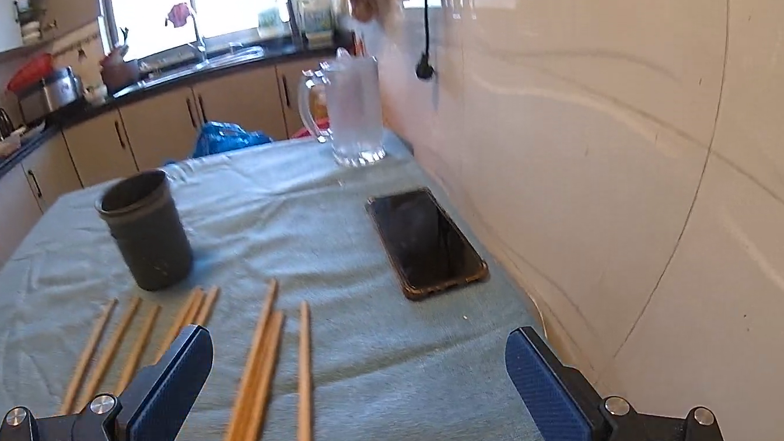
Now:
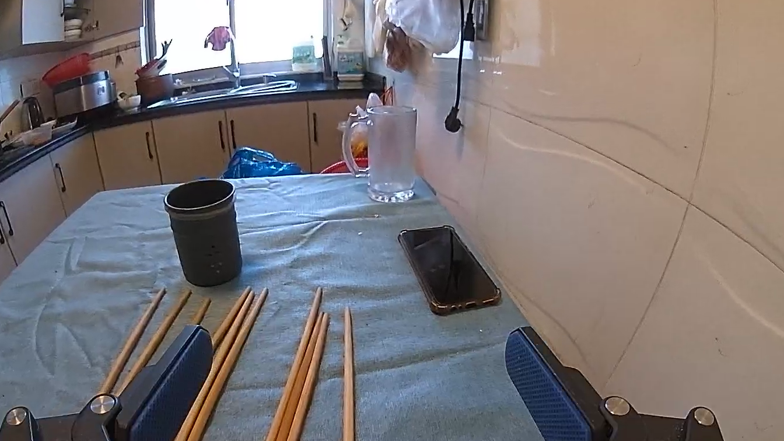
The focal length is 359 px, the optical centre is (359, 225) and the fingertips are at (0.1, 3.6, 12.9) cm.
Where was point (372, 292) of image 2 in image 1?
[335, 279]
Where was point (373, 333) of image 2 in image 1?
[335, 331]
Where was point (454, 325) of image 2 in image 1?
[432, 312]
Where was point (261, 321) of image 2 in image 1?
[211, 327]
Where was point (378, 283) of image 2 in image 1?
[342, 266]
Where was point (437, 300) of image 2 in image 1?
[410, 283]
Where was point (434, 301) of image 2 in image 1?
[408, 285]
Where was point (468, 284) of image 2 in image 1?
[448, 259]
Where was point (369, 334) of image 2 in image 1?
[330, 332]
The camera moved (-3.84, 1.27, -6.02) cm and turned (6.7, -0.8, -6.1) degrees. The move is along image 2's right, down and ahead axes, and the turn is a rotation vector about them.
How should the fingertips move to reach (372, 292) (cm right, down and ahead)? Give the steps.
In image 1: (335, 279)
Lens distortion: small
With the camera's turn undone = (335, 279) rotated by (-6.7, 0.8, 6.1) degrees = (331, 320)
Disparity in x = 331 - 372 = -41 px
Pixels from centre = 331 - 359 = -28 px
Depth = (focal length · move right - pixels from centre · move ahead) / disparity = (359 · (-3.84) - (-28) · (-6.02)) / (-41) = (-1378.56 - 168.56) / (-41) = -1547.12 / (-41) = 37.7 cm
Right of the camera = (x - centre x) · depth / focal length = (372 - 359) · 37.7 / 359 = 1.4 cm
Down from the camera = (y - centre y) · depth / focal length = (292 - 225) · 37.7 / 359 = 7.0 cm
Offset = (right, down, depth) - fingertips = (1.4, 7.0, 37.7) - (0.1, 3.6, 12.9) = (1.3, 3.4, 24.8) cm
Between the fingers? no
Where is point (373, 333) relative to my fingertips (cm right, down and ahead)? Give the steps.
In image 1: (335, 331)
Lens distortion: small
With the camera's turn undone = (335, 331) rotated by (-6.7, 0.8, 6.1) degrees = (325, 375)
Disparity in x = 325 - 373 = -48 px
Pixels from centre = 325 - 359 = -34 px
Depth = (focal length · move right - pixels from centre · move ahead) / disparity = (359 · (-3.84) - (-34) · (-6.02)) / (-48) = (-1378.56 - 204.68) / (-48) = -1583.24 / (-48) = 33.0 cm
Right of the camera ≈ 1.3 cm
Down from the camera ≈ 10.3 cm
Offset = (right, down, depth) - fingertips = (1.3, 10.3, 33.0) - (0.1, 3.6, 12.9) = (1.2, 6.7, 20.1) cm
Between the fingers? no
